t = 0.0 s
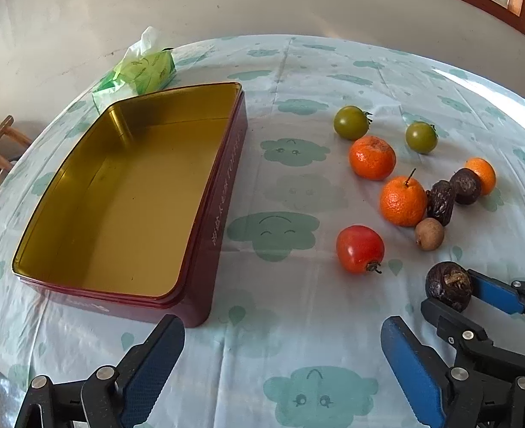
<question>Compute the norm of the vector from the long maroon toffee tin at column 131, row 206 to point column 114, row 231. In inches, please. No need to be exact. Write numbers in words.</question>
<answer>One inch.</answer>
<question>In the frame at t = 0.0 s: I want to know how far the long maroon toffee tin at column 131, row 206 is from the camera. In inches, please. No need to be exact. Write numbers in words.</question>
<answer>Nine inches.</answer>
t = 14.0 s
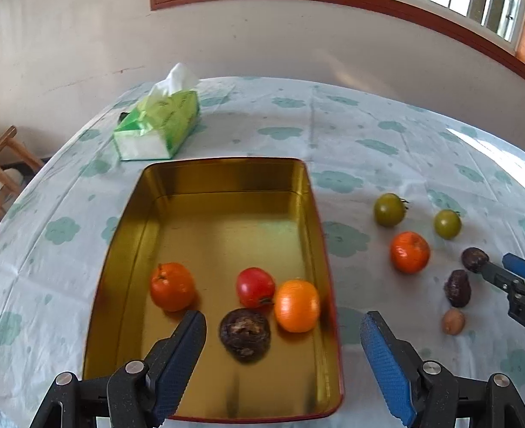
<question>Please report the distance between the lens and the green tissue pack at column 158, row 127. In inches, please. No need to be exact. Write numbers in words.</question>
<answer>Thirteen inches.</answer>
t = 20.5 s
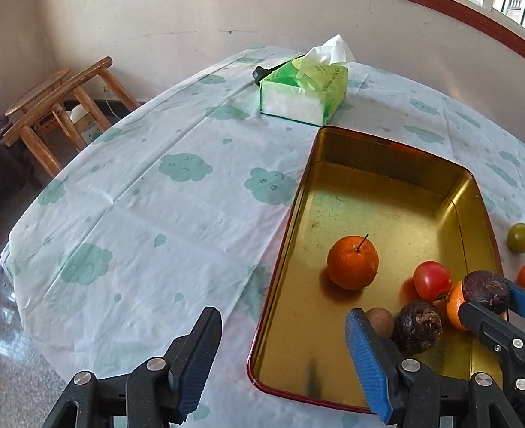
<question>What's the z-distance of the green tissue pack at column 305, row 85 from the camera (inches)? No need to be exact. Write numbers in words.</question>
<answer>Twelve inches.</answer>
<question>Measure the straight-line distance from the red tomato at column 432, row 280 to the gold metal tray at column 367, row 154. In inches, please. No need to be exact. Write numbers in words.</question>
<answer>Six inches.</answer>
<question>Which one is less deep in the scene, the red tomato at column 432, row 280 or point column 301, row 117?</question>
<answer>The red tomato at column 432, row 280.</answer>
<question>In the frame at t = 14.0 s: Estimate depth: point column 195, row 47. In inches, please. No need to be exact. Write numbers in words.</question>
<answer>Thirty-three inches.</answer>
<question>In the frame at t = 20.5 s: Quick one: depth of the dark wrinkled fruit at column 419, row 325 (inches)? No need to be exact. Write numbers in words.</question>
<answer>Six inches.</answer>
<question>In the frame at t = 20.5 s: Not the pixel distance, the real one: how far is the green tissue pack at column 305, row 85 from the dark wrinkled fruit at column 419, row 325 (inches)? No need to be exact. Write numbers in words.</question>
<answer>Twelve inches.</answer>
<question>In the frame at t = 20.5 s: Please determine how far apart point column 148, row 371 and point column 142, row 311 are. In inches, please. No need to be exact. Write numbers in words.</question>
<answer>Five inches.</answer>
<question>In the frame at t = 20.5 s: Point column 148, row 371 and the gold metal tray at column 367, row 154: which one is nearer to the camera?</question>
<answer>Point column 148, row 371.</answer>
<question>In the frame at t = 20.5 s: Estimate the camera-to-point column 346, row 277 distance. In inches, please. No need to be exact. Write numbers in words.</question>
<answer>Seven inches.</answer>
